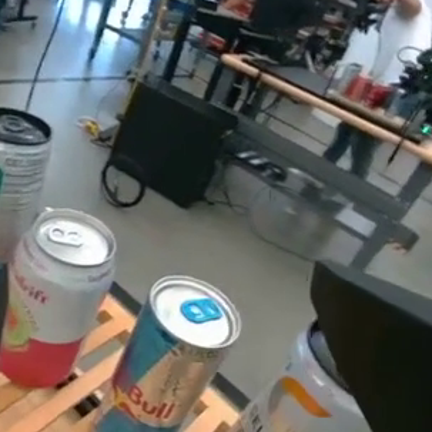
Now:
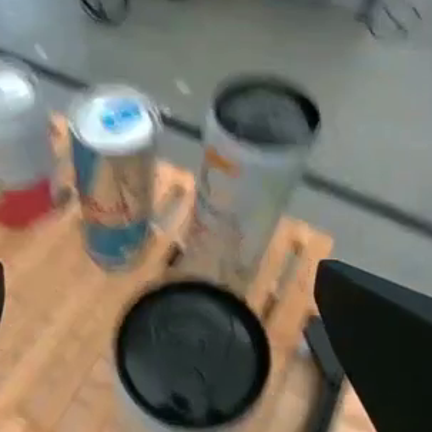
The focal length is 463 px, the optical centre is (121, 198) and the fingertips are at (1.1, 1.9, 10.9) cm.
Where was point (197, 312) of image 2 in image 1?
out of view
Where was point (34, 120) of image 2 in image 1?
[101, 281]
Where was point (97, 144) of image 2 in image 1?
[173, 333]
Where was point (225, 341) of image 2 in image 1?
out of view
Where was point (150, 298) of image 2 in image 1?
out of view
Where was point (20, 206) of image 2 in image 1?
[42, 361]
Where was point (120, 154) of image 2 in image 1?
[190, 353]
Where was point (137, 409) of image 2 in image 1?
out of view
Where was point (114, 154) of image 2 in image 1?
[185, 351]
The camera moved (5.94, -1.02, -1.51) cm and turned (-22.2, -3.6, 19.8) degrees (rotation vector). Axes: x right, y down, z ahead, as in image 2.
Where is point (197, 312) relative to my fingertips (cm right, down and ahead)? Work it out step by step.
In image 1: out of view, so can't triangulate
Depth ≈ 17.0 cm
Right of the camera = (x - centre x) × depth / focal length = (197 - 121) × 17.0 / 463 = 2.8 cm
Down from the camera = (y - centre y) × depth / focal length = (312 - 198) × 17.0 / 463 = 4.2 cm
Offset = (right, down, depth) - fingertips = (2.8, 4.2, 17.0) - (1.1, 1.9, 10.9) = (1.7, 2.3, 6.1) cm
Is that point where the fingertips would close? no
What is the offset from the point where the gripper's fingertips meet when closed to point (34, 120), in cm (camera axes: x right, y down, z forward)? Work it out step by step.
In image 1: (101, 281)
Lens distortion: small
Corrected for the turn = (101, 281) rotated by (22.2, 3.6, -19.8) degrees = (128, 100)
Shift in x = 128 - 34 = 94 px
Pixels from centre = 128 - 121 = 7 px
Depth = (focal length × move right - pixels from centre × move ahead) / shift = (463 × 5.94 - 7 × (-1.51)) / 94 = (2750.22 - (-10.57)) / 94 = 2760.79 / 94 = 29.4 cm
Right of the camera = (x - centre x) × depth / focal length = (34 - 121) × 29.4 / 463 = -5.5 cm
Down from the camera = (y - centre y) × depth / focal length = (120 - 198) × 29.4 / 463 = -5.0 cm
Offset = (right, down, depth) - fingertips = (-5.5, -5.0, 29.4) - (1.1, 1.9, 10.9) = (-6.6, -6.9, 18.5) cm
Is that point where the fingertips would close? no
